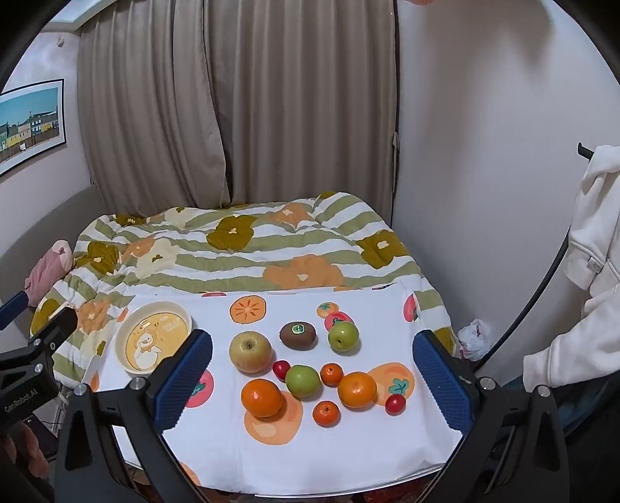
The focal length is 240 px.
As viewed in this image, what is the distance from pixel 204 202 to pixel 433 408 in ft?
4.825

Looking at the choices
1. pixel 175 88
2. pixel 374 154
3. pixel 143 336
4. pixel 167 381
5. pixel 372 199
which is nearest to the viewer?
pixel 167 381

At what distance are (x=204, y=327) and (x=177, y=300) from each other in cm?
13.4

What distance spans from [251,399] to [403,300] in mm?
366

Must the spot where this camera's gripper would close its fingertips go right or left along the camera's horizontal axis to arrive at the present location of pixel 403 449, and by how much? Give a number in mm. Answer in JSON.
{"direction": "right", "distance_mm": 134}

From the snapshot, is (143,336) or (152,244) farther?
(152,244)

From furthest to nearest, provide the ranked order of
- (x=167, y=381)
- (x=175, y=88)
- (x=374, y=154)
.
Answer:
(x=374, y=154) > (x=175, y=88) > (x=167, y=381)

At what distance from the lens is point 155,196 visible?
52.78 inches

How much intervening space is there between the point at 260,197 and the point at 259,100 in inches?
24.13

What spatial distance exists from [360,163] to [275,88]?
70.3cm

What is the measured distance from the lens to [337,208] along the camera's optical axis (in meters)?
1.195

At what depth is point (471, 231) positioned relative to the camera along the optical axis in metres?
0.765

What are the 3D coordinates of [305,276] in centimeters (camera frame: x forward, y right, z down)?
(85.4, -1.9, 4.3)

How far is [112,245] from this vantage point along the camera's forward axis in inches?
38.57

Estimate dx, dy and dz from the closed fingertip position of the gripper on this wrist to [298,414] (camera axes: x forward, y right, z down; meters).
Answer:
(0.181, -0.020, 0.193)

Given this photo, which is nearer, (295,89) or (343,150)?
(295,89)

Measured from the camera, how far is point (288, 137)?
1246 millimetres

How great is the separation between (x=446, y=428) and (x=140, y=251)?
134.3 cm

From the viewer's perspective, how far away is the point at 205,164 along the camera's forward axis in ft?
3.763

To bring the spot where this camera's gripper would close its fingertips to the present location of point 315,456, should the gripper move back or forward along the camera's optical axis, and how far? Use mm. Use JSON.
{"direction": "forward", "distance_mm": 124}

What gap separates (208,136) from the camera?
1036 mm

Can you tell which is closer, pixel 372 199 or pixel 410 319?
pixel 410 319

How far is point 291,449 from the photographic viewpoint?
0.262 m

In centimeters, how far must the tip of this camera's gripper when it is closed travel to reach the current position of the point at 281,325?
34.6

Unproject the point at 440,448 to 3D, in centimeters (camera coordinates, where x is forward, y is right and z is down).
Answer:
(23.4, 19.4, 27.7)

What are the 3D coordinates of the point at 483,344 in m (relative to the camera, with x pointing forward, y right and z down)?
(0.645, 0.615, 0.283)

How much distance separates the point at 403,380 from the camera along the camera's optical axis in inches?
13.68
